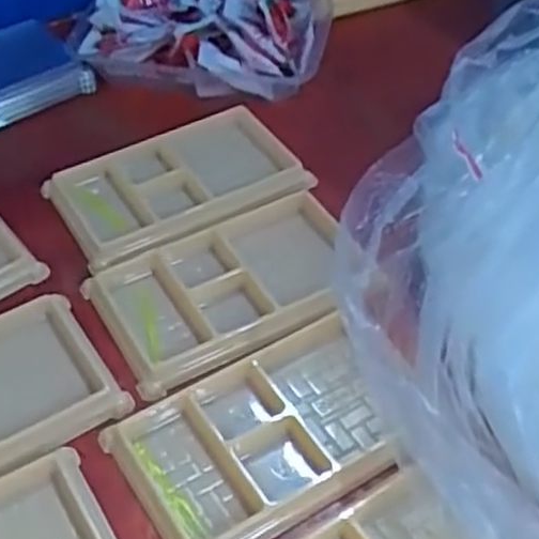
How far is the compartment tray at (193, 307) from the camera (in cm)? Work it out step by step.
Edge pixels: (113, 339), (336, 226)
Physical size ≈ 12.6 cm
Size in pixels = √((336 − 113)² + (339 − 226)²) = 250 px
Focal length ≈ 790 px
Depth = focal length × physical size ÷ size in pixels = 790 × 12.6 ÷ 250 = 39.8 cm
